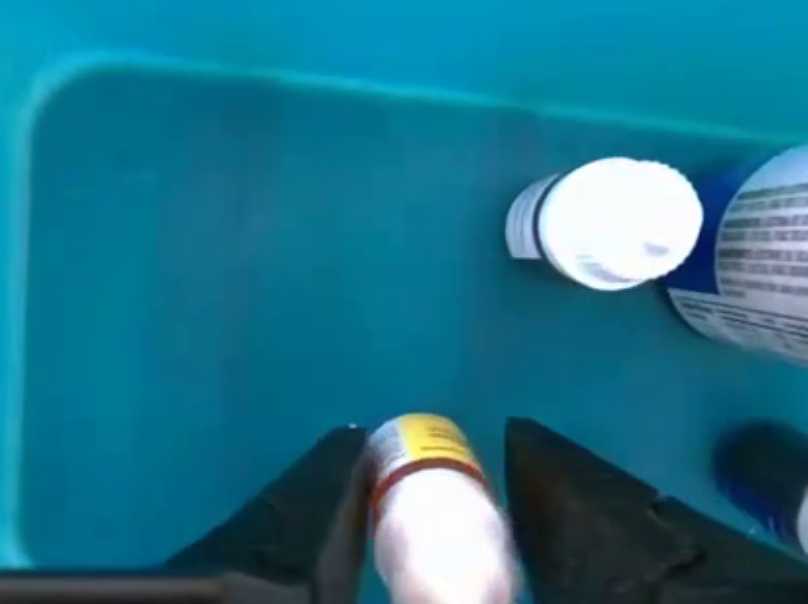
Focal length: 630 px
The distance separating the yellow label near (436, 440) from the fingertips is 13 mm.
